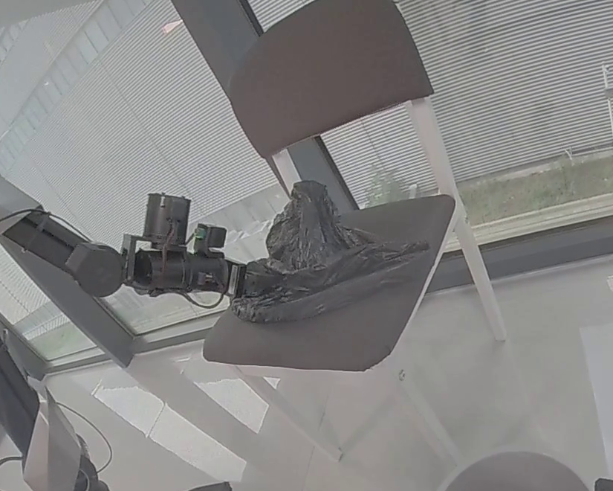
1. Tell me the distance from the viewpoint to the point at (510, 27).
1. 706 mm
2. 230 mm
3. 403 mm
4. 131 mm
1
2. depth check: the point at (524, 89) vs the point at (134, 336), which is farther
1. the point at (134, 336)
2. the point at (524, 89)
1
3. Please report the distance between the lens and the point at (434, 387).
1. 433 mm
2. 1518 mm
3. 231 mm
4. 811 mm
4
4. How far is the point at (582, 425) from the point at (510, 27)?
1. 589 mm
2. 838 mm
2
